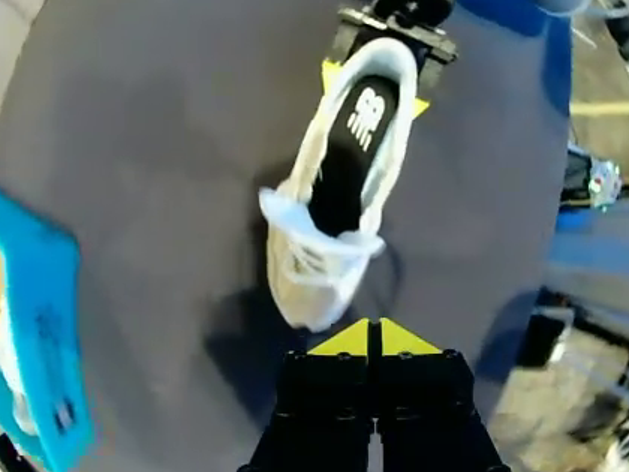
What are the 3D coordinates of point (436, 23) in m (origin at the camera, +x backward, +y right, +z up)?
(-0.233, 0.108, 0.201)

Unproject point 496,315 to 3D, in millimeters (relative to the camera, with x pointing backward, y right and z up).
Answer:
(-368, 238, -115)

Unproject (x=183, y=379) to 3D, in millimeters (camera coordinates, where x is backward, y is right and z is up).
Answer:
(-372, -183, -194)

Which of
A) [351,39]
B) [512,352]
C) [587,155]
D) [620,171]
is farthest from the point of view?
[620,171]

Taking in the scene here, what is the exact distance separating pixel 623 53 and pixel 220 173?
2.38 metres

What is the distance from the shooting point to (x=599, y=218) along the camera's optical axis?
54.4 cm

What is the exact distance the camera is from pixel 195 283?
35.9 centimetres

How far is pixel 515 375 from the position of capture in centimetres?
120.2

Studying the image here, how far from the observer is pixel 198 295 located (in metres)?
0.36

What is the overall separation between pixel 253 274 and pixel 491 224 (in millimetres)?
299

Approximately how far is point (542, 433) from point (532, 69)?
6.556 feet

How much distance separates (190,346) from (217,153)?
0.782 ft

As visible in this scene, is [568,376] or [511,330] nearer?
[511,330]

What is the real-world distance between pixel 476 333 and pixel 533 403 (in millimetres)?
1484

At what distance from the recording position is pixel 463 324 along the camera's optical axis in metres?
0.37

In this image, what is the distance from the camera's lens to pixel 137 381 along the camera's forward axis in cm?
37.2

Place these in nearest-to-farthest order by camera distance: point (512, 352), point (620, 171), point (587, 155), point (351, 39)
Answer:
point (351, 39), point (512, 352), point (587, 155), point (620, 171)

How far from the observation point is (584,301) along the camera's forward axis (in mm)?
558

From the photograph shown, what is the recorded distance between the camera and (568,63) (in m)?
0.33

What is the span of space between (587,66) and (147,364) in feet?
6.99

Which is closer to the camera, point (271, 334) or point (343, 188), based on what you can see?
point (343, 188)

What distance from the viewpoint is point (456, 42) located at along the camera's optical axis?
33.3cm

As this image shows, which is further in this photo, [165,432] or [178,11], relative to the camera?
[165,432]
